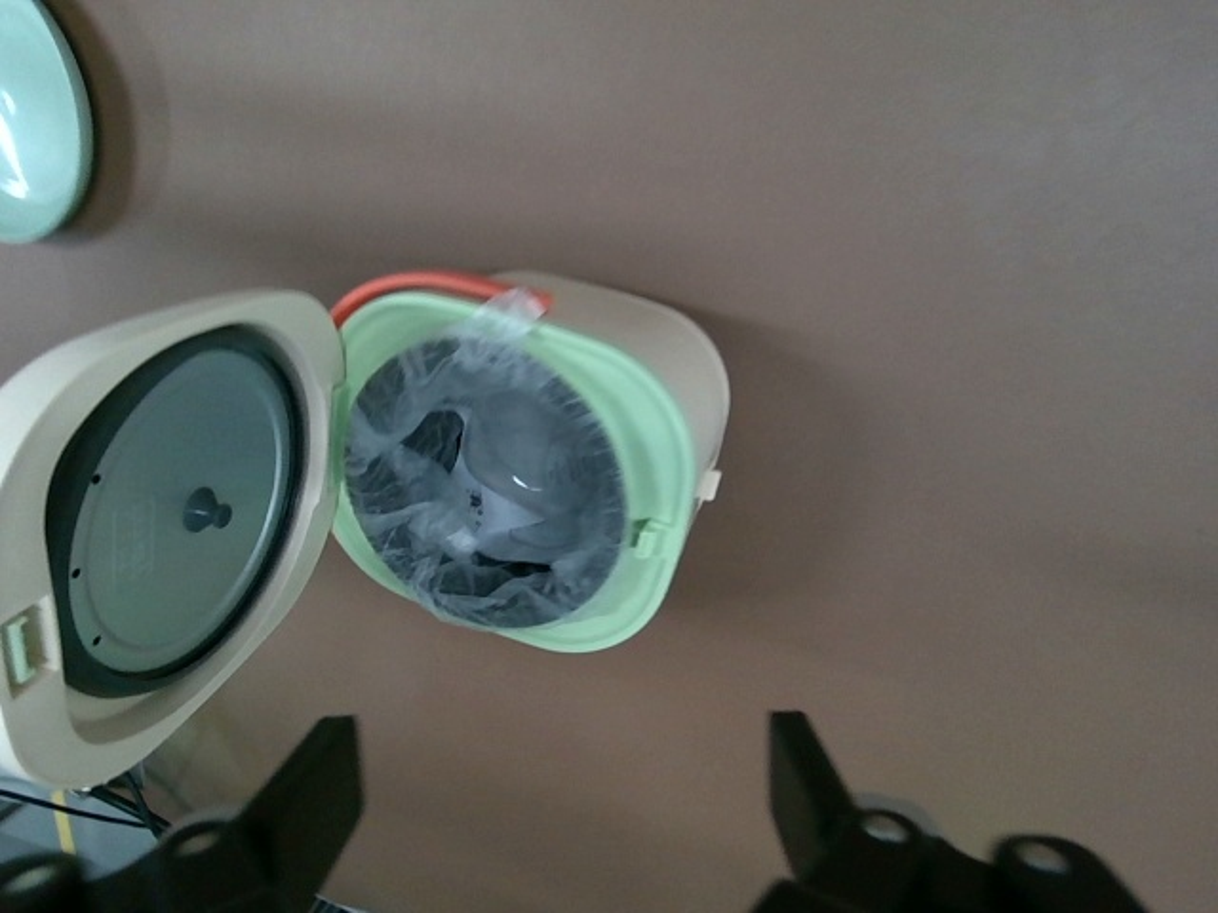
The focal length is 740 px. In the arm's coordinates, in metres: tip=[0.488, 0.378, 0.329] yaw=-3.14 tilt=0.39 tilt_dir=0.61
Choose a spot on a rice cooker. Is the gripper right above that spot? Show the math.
Rice cooker: at (657, 573)
Where the gripper would land: (775, 367)
Gap right in the picture ~ -0.027 m
Gap up in the picture ~ -0.057 m
Picture right, in the arm's axes = (cos(yaw), sin(yaw)) = (cos(-3.14), sin(-3.14)) = (-1.000, -0.002)
Picture up, in the arm's axes = (-sin(yaw), cos(yaw)) = (0.002, -1.000)
Move = gap right * picture right + gap up * picture up = -0.027 * (-1.000, -0.002) + (-0.057) * (0.002, -1.000) = (0.027, 0.057) m
Goal = tip + move = (0.488, 0.378) + (0.027, 0.057) = (0.515, 0.435) m
Distance to move = sqrt(0.027**2 + 0.057**2) = 0.063 m
Lined up (within 0.02 m)? 0.063 >= 0.02, so no
